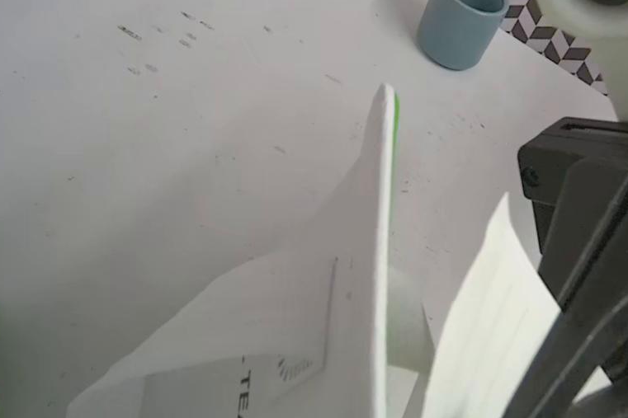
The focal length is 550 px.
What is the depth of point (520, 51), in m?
0.64
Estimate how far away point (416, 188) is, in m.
0.46
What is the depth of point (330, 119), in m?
0.48
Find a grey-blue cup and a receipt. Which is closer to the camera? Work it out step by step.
Grey-blue cup: at (460, 29), depth ≈ 53.6 cm
Receipt: at (465, 367), depth ≈ 11.6 cm
Depths: 11.6 < 53.6
Closer to the camera: receipt
